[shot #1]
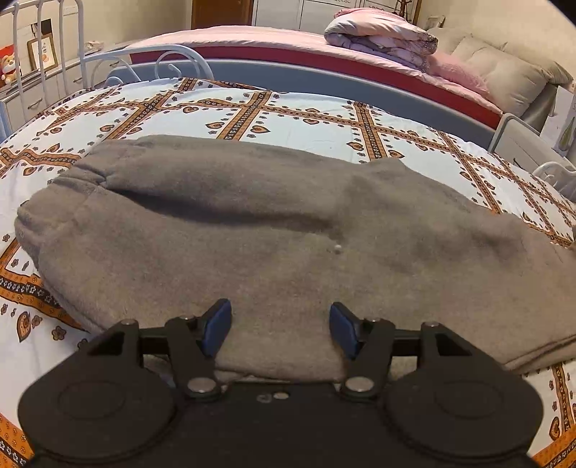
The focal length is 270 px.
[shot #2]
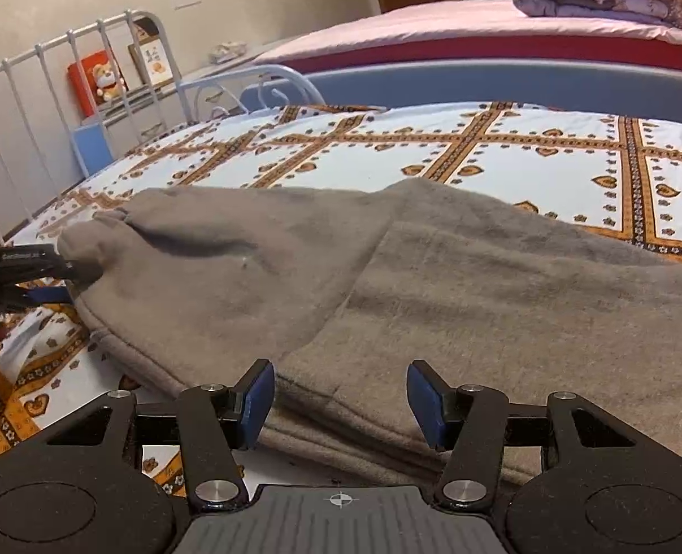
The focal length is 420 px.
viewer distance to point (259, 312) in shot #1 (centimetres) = 15.5
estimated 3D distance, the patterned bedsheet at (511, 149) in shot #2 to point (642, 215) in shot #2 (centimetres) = 18.3
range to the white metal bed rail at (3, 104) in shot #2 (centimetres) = 151.2
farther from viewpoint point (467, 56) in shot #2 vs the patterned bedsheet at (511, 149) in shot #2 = point (467, 56) in shot #2
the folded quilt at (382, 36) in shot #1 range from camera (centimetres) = 89.3
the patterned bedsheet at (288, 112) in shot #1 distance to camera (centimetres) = 41.4
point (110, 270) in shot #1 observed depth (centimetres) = 14.5
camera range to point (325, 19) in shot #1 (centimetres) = 256.7
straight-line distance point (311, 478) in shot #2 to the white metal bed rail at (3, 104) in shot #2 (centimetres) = 239.4
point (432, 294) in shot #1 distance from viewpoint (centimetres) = 17.8
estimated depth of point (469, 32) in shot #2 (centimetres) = 98.7
